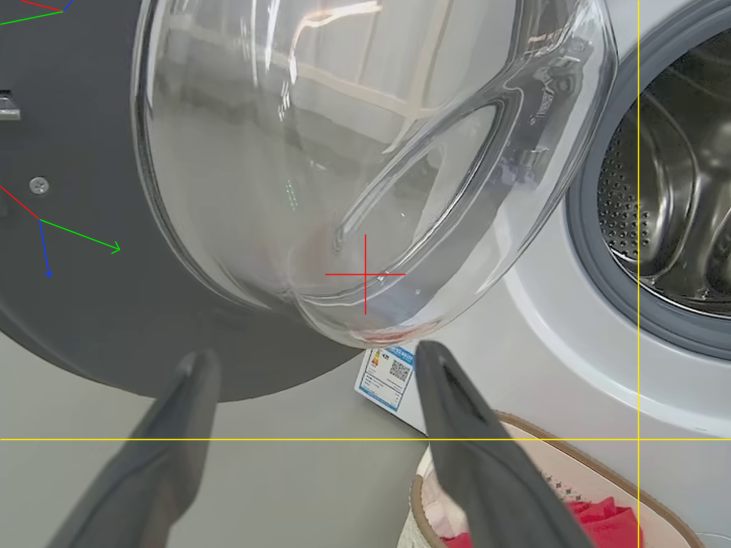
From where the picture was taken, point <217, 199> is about 21 centimeters away.
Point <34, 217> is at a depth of 17 centimeters.
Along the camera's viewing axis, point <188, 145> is 20 centimeters out.
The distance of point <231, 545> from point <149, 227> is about 43 centimeters.
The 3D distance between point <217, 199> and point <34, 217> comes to 7 centimeters.
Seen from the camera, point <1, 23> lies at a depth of 13 centimeters.
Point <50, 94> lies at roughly 16 centimeters from the camera.
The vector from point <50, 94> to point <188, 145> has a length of 5 centimeters.
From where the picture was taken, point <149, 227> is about 21 centimeters away.
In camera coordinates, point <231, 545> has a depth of 51 centimeters.
